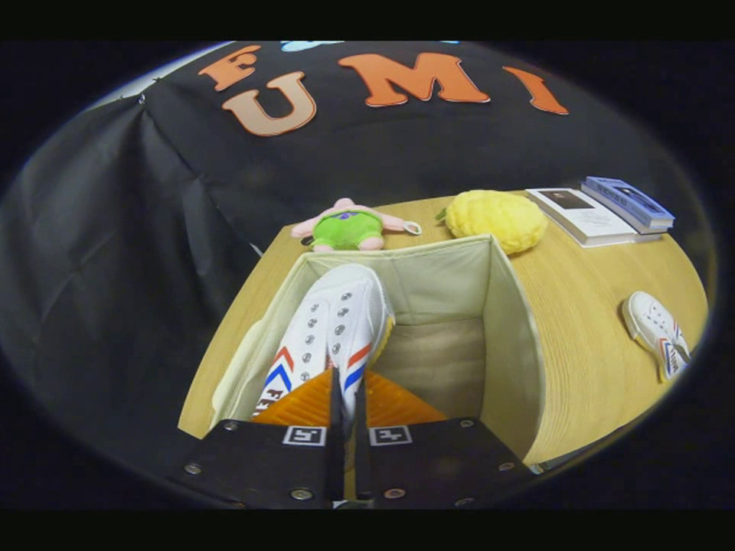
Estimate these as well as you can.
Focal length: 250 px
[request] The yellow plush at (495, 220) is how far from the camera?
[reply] 32.9 centimetres
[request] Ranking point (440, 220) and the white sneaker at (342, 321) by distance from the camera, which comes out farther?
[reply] Point (440, 220)
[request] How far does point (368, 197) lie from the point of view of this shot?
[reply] 76.7 centimetres
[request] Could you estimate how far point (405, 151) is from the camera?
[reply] 63.8 centimetres
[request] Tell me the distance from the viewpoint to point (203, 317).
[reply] 82.8 centimetres
